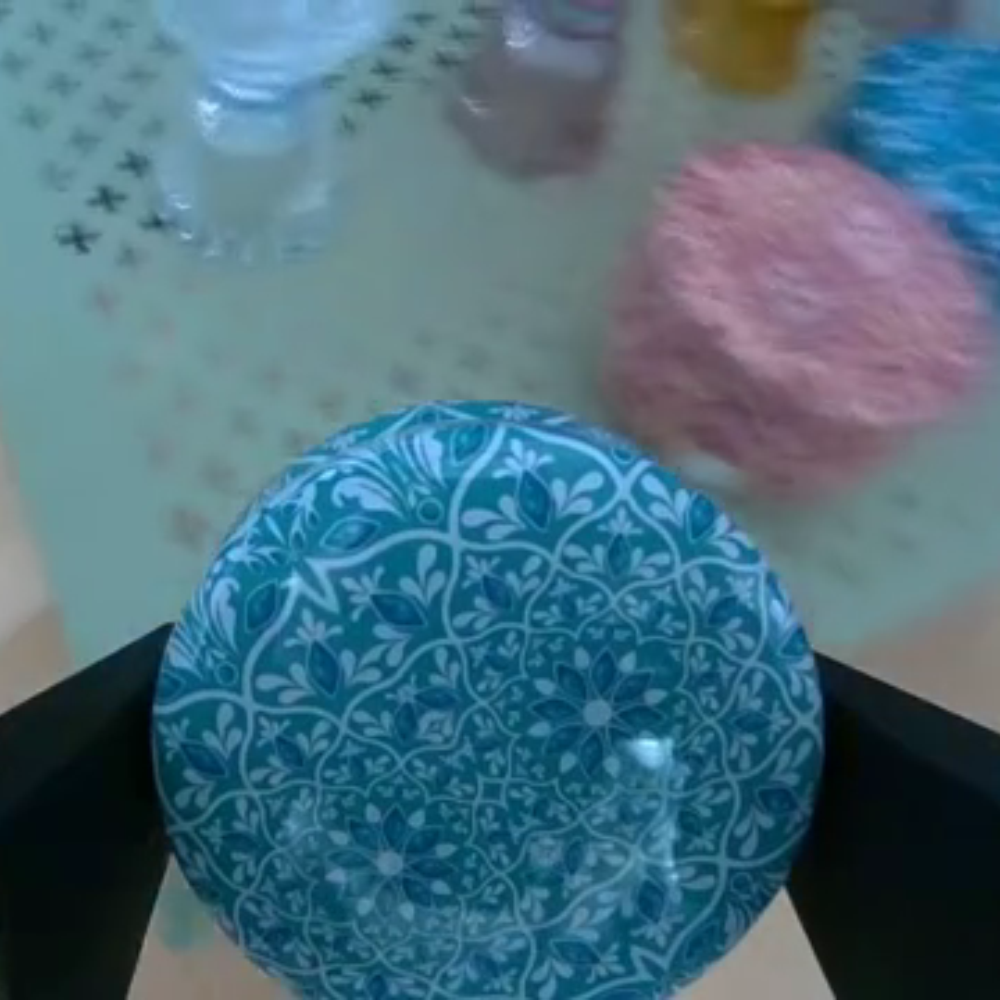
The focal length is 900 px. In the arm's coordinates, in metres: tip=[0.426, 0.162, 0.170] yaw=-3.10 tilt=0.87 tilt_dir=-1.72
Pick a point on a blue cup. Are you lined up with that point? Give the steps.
Blue cup: at (487, 704)
Spot straight below the gripper: (460, 665)
Offset right in the picture ≈ -0.006 m (as if seen from straight overhead; perspective puts the point's pixel right of the landing spot)
Offset up in the picture ≈ -0.013 m
Picture right, in the arm's axes = (cos(yaw), sin(yaw)) = (cos(-3.10), sin(-3.10)) = (-0.999, -0.042)
Picture up, in the arm's axes = (-sin(yaw), cos(yaw)) = (0.042, -0.999)
Move = offset right × picture right + offset up × picture up = -0.006 × (-0.999, -0.042) + (-0.013) × (0.042, -0.999) = (0.005, 0.013) m
New position = tip + move = (0.426, 0.162) + (0.005, 0.013) = (0.431, 0.175) m
Length of the move = √(0.005² + 0.013²) = 0.014 m
Lined up (within 0.02 m)? 0.014 < 0.02, so yes
